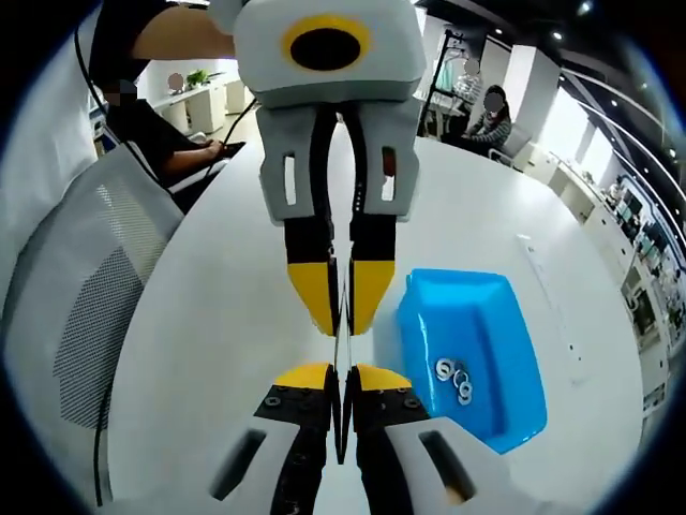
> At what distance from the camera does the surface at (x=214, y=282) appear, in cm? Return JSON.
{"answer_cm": 21.4}
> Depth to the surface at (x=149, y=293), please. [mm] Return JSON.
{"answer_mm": 190}
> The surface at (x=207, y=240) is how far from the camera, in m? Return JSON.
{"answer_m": 0.250}
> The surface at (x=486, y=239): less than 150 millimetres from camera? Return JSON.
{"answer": false}
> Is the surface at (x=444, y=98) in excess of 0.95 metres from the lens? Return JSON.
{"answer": true}
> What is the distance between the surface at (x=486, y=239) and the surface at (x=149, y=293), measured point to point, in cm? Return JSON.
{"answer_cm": 47.8}
